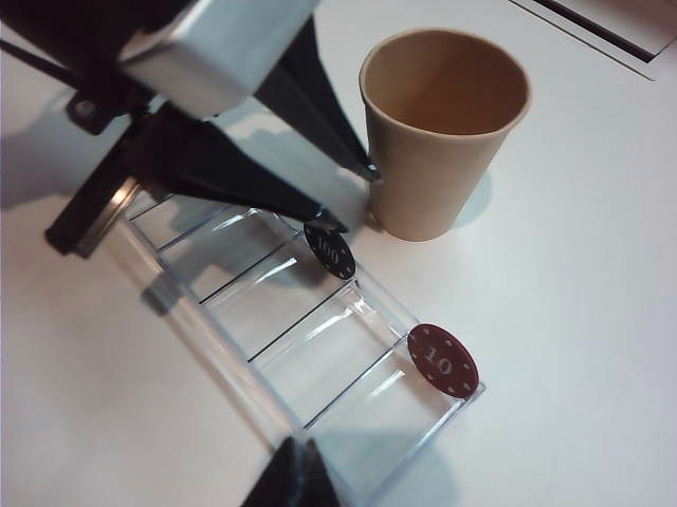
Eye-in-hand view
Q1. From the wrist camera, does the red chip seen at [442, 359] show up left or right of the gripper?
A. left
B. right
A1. B

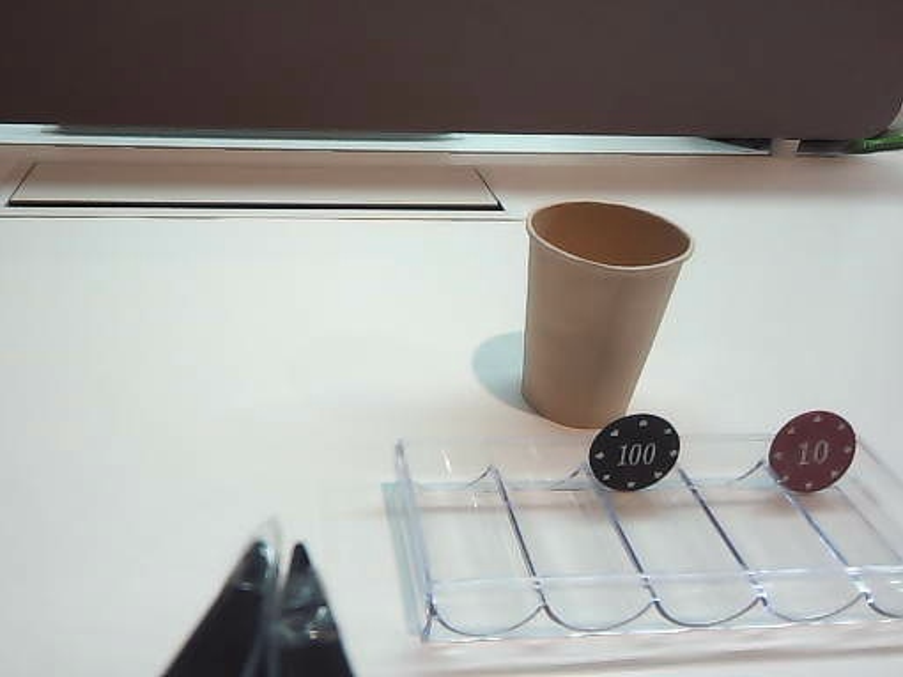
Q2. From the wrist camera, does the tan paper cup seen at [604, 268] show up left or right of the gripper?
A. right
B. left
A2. A

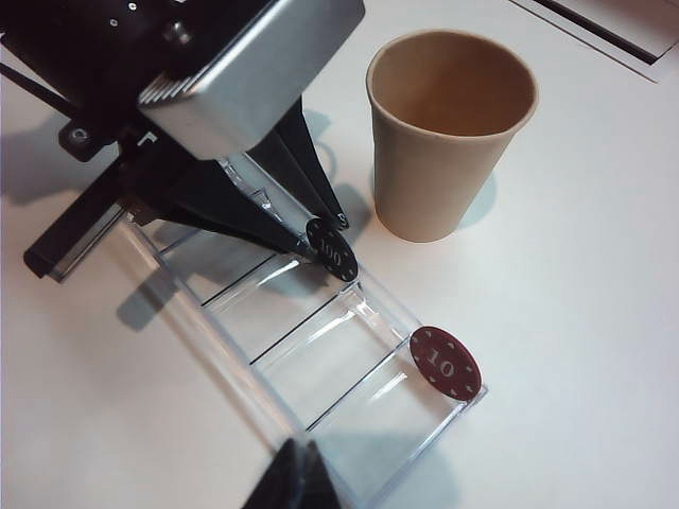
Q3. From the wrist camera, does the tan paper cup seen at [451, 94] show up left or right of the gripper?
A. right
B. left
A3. A

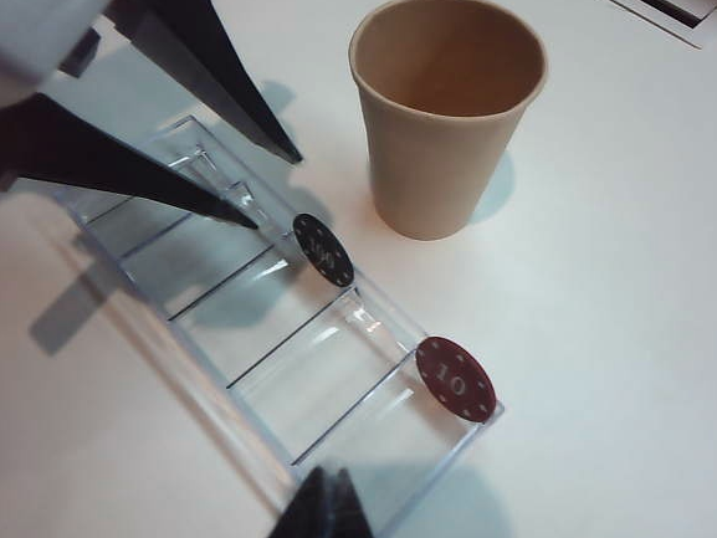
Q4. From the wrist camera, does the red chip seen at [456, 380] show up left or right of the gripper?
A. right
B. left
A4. A

